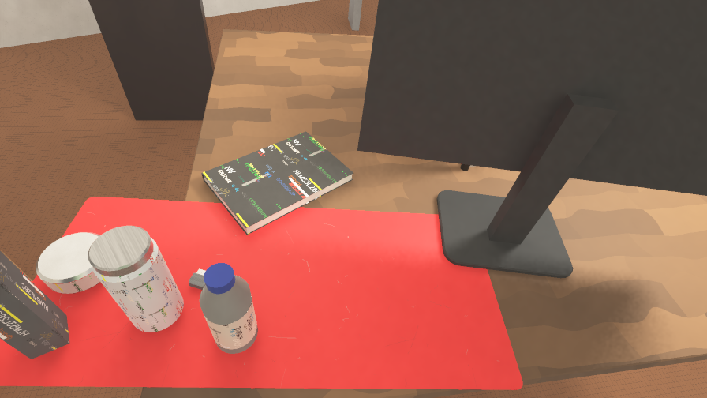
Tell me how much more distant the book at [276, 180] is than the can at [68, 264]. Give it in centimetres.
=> 17.2 cm, approximately.
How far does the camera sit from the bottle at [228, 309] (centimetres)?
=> It's about 39.2 cm away.
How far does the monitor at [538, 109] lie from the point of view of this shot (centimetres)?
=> About 47.0 cm.
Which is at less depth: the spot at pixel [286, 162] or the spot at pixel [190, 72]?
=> the spot at pixel [286, 162]
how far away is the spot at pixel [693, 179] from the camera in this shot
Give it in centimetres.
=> The spot at pixel [693, 179] sits about 53.4 cm away.
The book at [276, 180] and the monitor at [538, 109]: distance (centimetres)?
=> It's about 43.3 cm.
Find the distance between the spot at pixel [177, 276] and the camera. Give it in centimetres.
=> Roughly 53.1 cm from the viewpoint.
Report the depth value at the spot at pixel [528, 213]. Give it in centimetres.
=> I'd estimate 57.3 cm.
